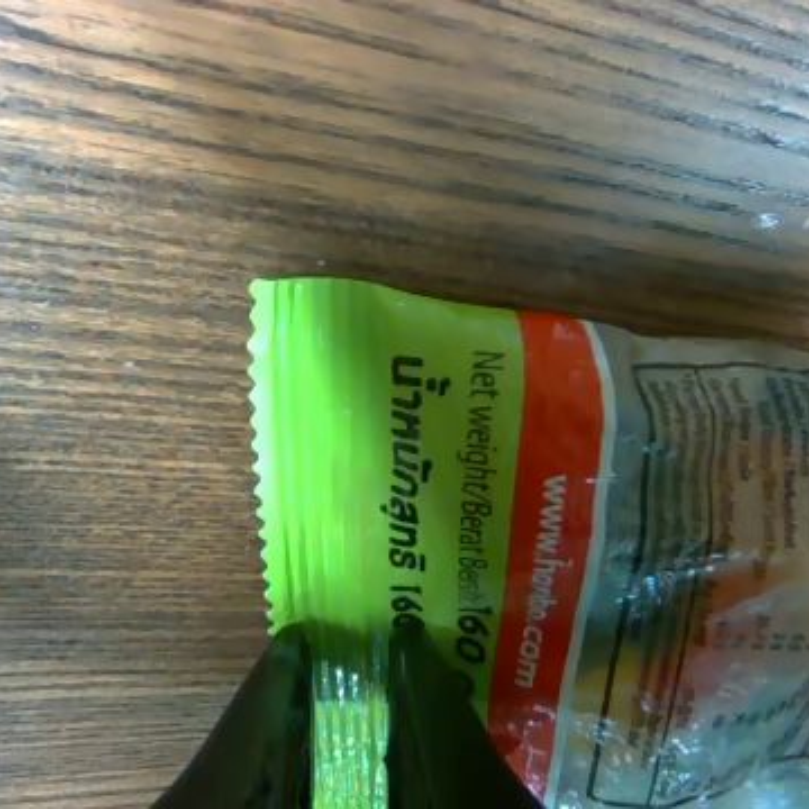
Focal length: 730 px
The depth at the green packet is 3.4 in.
Relative to the gripper, the green packet is on the right.
In the gripper's camera frame, the direction toward the green packet is up.
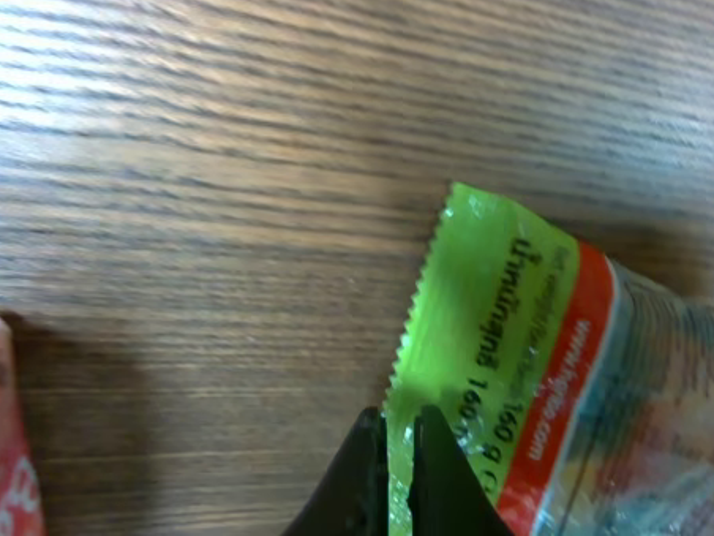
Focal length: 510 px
The depth at the green packet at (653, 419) is 4.2 in.
Relative to the gripper, the green packet is on the right.
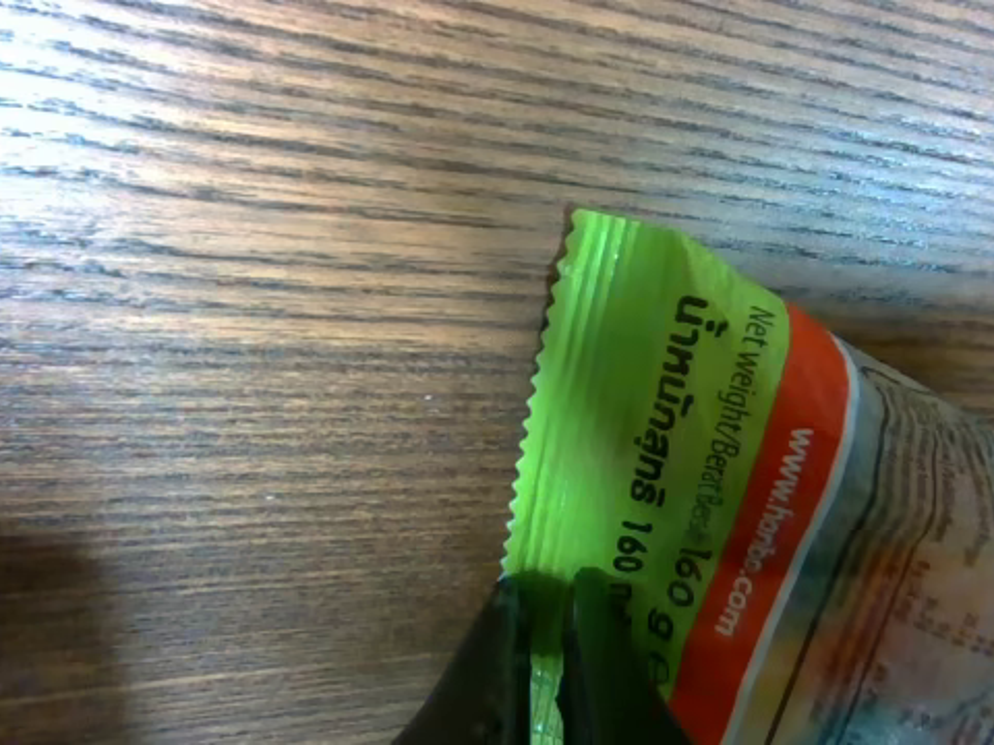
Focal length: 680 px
The depth at the green packet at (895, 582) is 3.5 in.
Relative to the gripper, the green packet is on the right.
